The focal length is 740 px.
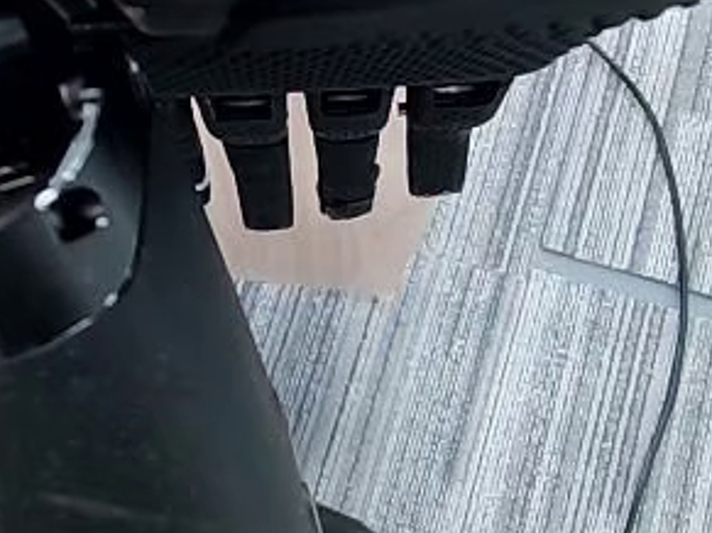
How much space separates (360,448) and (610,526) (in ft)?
0.63

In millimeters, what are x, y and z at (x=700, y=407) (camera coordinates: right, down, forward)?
(265, 110, 612)

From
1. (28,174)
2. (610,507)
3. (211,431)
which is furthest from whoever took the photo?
(610,507)

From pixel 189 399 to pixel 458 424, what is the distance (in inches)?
21.52

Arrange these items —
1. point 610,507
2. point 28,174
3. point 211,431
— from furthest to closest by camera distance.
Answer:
1. point 610,507
2. point 211,431
3. point 28,174

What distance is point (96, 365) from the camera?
0.06 metres

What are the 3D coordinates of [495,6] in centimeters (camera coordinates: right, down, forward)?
(1.1, -2.2, 6.3)

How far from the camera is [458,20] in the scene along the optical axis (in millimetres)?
63

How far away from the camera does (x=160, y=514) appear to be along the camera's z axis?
74 millimetres

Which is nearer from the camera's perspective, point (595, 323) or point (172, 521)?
point (172, 521)

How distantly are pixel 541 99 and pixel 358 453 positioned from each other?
34.9cm

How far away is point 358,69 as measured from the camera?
0.07 metres

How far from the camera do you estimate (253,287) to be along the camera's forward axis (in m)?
0.61

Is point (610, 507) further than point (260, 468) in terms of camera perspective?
Yes

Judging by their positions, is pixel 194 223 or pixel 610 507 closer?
pixel 194 223

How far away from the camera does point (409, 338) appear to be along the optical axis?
0.61 m

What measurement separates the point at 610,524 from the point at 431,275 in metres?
0.23

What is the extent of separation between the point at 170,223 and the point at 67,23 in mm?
18

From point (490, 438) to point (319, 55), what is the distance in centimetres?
56.4

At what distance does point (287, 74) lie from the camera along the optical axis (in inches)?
2.53

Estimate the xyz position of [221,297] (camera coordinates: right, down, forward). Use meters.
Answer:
(-0.014, 0.003, 0.074)

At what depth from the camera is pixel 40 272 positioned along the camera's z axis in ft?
0.17

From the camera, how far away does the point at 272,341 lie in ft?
1.98
